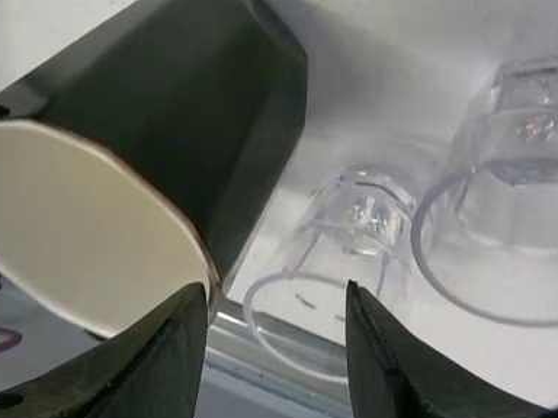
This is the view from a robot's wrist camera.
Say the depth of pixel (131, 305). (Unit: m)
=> Pixel (131, 305) sits about 0.180 metres away.
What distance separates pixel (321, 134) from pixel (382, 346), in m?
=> That's roughly 0.154 metres.
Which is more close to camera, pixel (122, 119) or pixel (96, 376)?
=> It's pixel (96, 376).
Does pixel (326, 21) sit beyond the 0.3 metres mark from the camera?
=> No
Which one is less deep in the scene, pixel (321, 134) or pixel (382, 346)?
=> Pixel (382, 346) is nearer the lens.
